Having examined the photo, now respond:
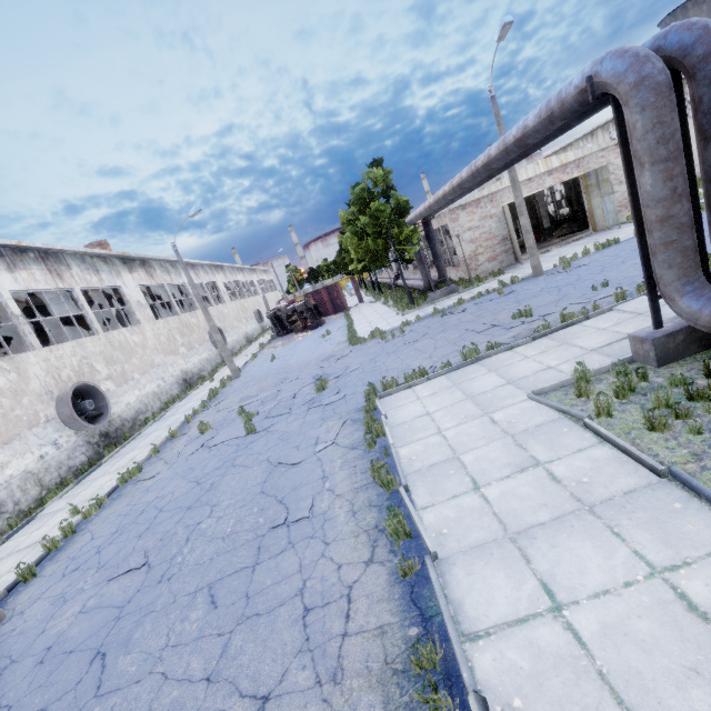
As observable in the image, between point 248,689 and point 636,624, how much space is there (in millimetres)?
3864

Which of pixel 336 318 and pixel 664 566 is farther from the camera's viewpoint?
pixel 336 318

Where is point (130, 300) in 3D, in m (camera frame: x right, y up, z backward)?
(-14.37, 3.51, -22.70)

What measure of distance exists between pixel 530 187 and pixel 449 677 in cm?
2683

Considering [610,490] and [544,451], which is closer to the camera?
[610,490]

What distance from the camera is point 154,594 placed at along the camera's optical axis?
5848mm

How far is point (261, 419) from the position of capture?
12672 millimetres

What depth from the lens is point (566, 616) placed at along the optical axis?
3.35 metres

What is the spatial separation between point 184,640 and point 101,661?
134 cm

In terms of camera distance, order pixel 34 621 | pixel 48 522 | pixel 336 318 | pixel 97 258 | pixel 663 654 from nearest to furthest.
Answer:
pixel 663 654 < pixel 34 621 < pixel 48 522 < pixel 97 258 < pixel 336 318

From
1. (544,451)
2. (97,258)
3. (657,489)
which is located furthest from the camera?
(97,258)

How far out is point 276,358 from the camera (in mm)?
24641

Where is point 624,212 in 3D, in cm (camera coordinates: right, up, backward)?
(1827, 968, -2411)

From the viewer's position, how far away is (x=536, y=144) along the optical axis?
929 cm

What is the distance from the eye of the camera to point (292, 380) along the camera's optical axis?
16.3 m

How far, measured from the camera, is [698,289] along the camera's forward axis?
5.58 metres

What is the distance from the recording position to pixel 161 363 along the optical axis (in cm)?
2342

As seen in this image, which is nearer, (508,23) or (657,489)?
(657,489)

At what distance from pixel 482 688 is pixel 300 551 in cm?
315

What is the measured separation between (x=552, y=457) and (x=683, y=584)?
2.25 meters

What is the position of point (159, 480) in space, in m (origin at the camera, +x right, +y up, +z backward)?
(-5.94, -3.78, -10.77)

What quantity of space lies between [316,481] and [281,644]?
3.26 m

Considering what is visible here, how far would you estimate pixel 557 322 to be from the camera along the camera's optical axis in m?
10.8
